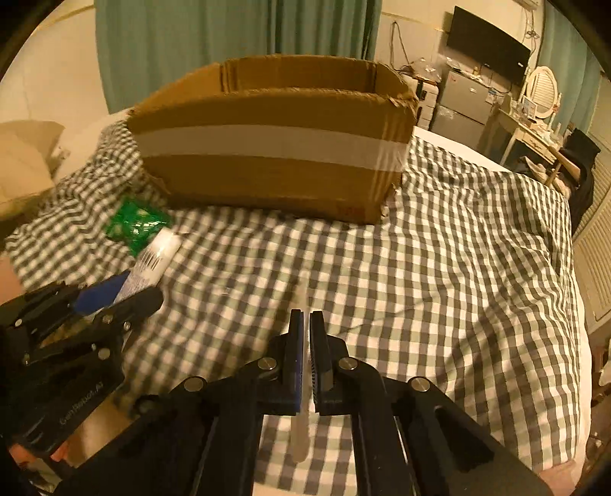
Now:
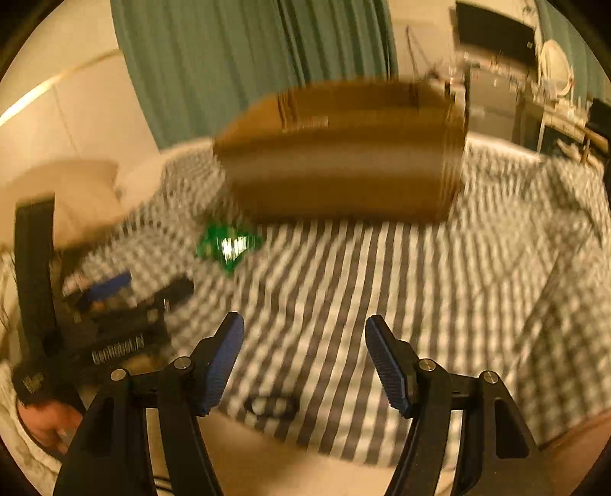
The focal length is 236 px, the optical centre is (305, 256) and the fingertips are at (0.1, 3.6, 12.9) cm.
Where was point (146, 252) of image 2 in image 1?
[63, 229]
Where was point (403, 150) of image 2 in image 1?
[333, 130]
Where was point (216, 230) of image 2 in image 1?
[128, 209]
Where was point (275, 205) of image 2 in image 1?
[185, 185]
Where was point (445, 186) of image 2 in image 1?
[380, 179]
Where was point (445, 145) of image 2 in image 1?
[385, 130]
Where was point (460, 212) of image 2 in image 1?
[396, 215]
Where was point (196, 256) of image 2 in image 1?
[107, 236]
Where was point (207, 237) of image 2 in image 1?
[119, 216]
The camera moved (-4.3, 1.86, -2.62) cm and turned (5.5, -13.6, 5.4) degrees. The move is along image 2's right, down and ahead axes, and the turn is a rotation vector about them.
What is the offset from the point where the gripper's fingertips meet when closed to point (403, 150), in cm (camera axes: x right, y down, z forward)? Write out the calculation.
In image 1: (333, 130)
Lens distortion: too large to triangulate
Depth ≈ 19.3 cm
Right of the camera ≈ 9.2 cm
Down from the camera ≈ -10.0 cm
From the fingertips = (right, down, depth) - fingertips = (9.2, -10.0, 19.3) - (0.1, 3.6, 12.9) = (9.1, -13.6, 6.4) cm
If I closed now, would that point be between the fingertips? no
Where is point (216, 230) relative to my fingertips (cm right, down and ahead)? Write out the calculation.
In image 1: (128, 209)
Lens distortion: too large to triangulate
Depth ≈ 30.9 cm
Right of the camera ≈ -12.3 cm
Down from the camera ≈ -3.5 cm
From the fingertips = (right, down, depth) - fingertips = (-12.3, -3.5, 30.9) - (0.1, 3.6, 12.9) = (-12.4, -7.1, 18.0) cm
If I closed now, would that point be between the fingertips? no
